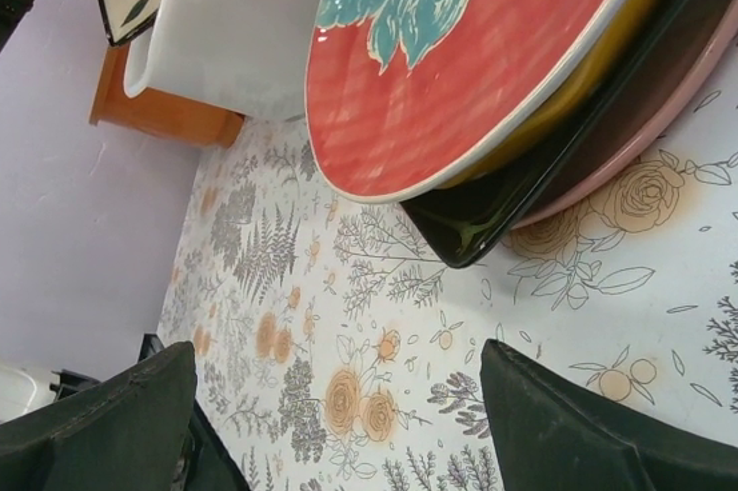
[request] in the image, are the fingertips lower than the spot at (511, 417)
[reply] no
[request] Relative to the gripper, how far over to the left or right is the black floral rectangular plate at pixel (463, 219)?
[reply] right 5.2cm
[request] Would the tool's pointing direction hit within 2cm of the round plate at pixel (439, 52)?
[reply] no
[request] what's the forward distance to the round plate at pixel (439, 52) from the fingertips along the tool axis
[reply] around 13.7cm
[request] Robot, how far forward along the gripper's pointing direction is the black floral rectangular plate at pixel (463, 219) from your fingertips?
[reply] around 8.2cm
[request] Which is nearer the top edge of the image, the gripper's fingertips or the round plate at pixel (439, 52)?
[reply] the round plate at pixel (439, 52)
